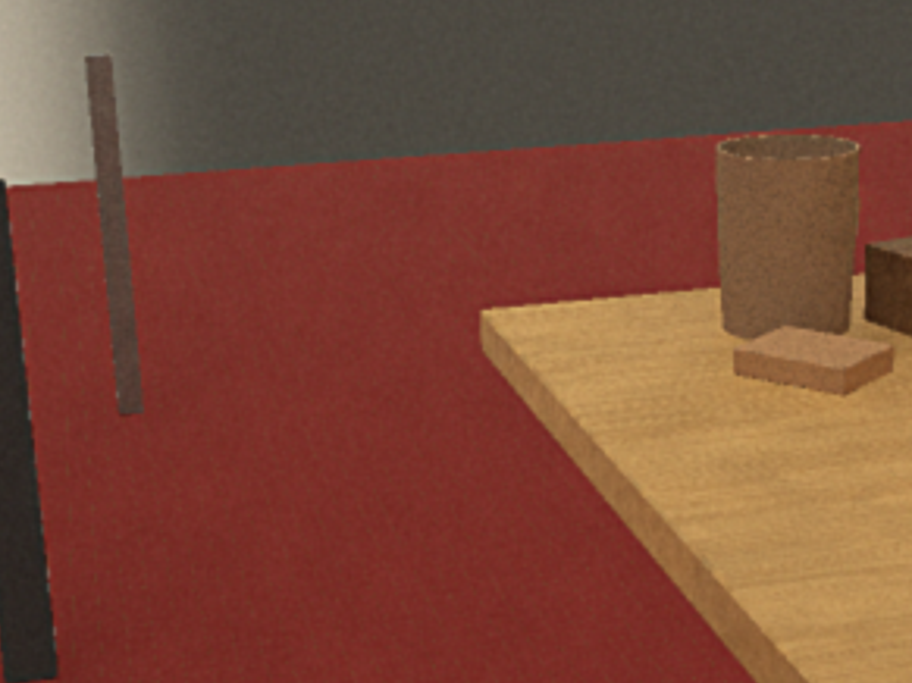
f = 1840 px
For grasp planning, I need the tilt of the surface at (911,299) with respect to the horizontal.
90°
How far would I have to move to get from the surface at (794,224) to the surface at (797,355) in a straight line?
0.098 m
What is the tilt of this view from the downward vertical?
74°
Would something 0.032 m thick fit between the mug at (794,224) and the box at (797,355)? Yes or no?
no
